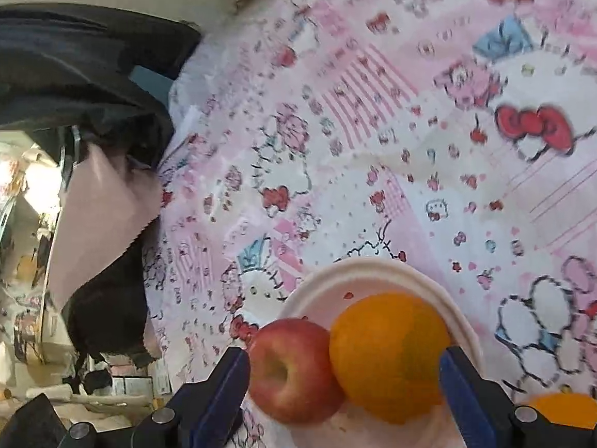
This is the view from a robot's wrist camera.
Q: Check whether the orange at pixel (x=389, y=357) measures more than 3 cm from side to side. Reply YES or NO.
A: YES
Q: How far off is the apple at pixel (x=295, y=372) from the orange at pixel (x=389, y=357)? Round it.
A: 7 cm
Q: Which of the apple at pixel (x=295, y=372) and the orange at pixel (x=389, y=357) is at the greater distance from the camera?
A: the apple
